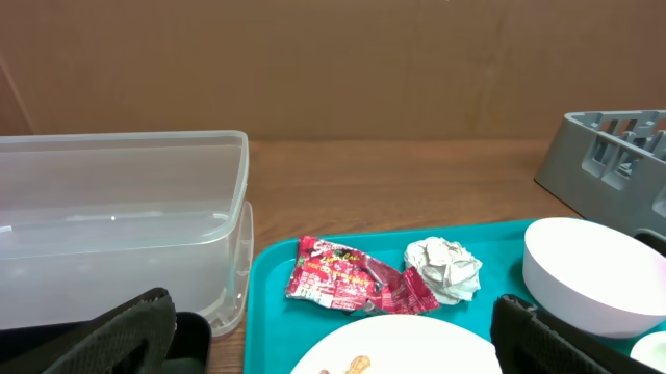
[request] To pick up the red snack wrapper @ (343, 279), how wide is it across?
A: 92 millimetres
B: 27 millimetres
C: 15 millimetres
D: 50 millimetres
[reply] D
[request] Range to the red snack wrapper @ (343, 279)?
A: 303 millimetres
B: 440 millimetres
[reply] A
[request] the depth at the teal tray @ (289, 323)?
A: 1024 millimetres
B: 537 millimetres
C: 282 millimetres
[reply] C
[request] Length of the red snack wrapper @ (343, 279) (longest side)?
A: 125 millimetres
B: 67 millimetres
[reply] A
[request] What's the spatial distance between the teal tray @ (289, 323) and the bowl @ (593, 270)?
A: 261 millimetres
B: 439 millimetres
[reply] A
